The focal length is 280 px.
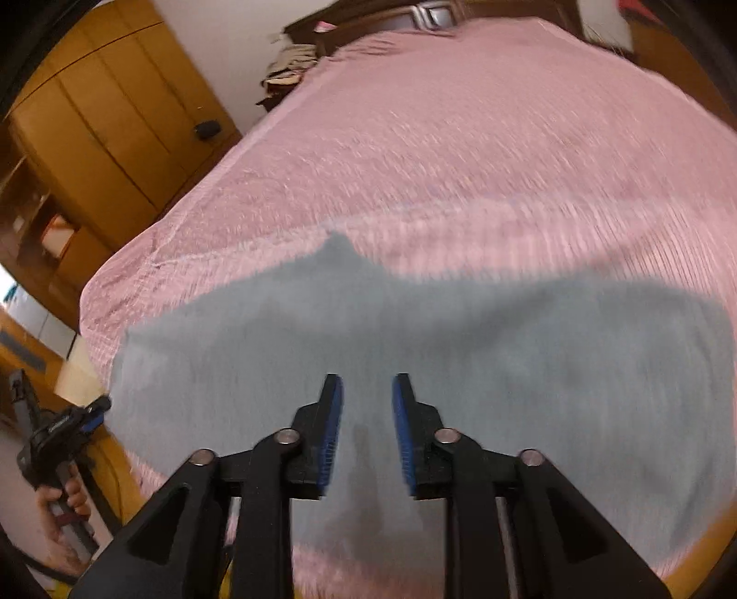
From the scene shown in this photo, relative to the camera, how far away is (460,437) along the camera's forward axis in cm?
7.3

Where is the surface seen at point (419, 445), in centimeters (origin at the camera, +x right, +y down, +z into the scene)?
(1.5, 4.1, 7.3)

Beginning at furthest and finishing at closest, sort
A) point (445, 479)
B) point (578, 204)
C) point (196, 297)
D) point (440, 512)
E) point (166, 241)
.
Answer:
point (166, 241) > point (196, 297) > point (578, 204) > point (440, 512) > point (445, 479)

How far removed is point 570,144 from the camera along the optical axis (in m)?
0.174

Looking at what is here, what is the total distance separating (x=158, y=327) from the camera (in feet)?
0.775

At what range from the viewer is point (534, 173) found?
0.169 m

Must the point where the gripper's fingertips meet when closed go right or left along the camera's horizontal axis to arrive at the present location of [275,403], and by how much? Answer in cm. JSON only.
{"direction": "left", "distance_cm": 5.5}

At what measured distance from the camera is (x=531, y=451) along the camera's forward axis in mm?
62

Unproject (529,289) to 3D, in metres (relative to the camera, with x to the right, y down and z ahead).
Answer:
(0.080, -0.008, 0.121)

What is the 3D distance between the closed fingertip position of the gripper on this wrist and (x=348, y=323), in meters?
0.039

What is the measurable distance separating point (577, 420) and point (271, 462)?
0.115 meters

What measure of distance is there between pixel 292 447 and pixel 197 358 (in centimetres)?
16.4

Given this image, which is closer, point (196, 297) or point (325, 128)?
point (196, 297)

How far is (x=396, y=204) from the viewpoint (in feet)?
0.696

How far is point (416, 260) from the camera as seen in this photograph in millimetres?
176

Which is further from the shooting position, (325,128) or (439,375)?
(325,128)

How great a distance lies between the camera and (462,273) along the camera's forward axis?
0.157m

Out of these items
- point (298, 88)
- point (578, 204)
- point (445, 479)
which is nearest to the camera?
point (445, 479)

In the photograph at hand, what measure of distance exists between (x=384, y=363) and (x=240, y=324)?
116 mm

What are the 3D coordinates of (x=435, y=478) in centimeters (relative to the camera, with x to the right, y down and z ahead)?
(1.8, 4.6, 6.3)

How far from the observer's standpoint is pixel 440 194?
200 millimetres

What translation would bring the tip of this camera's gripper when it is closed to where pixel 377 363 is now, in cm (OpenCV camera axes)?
(0.5, -0.7, 1.0)

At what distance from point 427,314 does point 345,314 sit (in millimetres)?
47

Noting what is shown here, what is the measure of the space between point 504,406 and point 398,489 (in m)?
0.060

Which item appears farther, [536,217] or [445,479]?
[536,217]

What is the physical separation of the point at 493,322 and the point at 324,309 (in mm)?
95

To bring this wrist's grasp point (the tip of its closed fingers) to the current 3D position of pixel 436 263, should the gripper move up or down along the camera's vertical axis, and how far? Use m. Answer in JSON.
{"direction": "up", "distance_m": 0.062}
